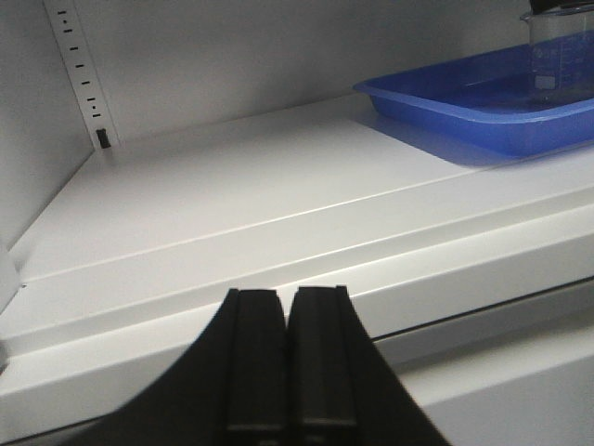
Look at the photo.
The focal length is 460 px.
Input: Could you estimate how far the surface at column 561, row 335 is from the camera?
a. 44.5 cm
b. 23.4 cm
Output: b.
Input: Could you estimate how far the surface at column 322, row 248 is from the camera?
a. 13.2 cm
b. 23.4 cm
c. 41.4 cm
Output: b.
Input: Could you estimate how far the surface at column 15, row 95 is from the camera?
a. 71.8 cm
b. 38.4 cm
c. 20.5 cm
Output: b.
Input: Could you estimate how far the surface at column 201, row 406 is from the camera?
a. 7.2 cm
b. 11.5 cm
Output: a.
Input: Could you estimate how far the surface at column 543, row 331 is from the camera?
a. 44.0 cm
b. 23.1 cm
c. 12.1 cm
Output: b.
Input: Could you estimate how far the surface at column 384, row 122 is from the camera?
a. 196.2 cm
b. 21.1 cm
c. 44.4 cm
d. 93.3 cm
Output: c.
